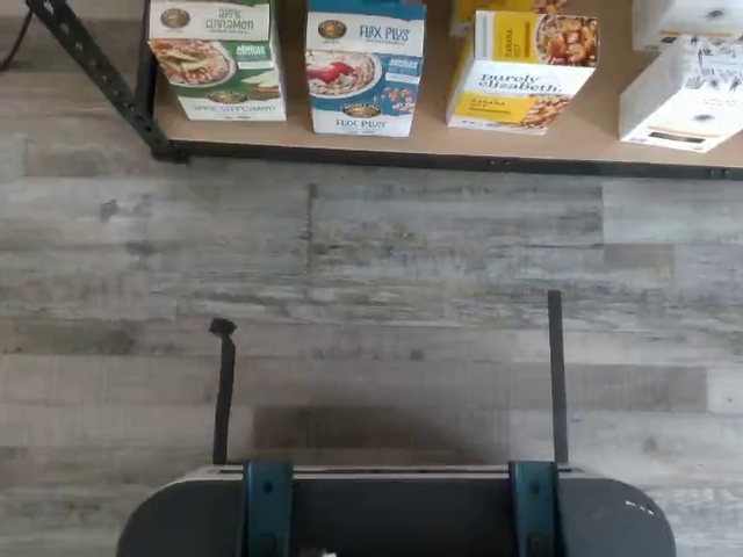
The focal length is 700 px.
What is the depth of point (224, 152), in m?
0.965
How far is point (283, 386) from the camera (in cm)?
96.0
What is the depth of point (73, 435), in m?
0.944
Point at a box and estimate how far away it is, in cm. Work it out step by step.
Pixel: (525, 63)
Opposite edges: (458, 66), (587, 78)
Apparent size = sqrt((587 - 458)**2 + (78 - 66)**2) = 130 px
Real size ~ 14.4 cm
Distance from the camera = focal length * real size / apparent size = 700 * 14.4 / 130 = 77.5 cm
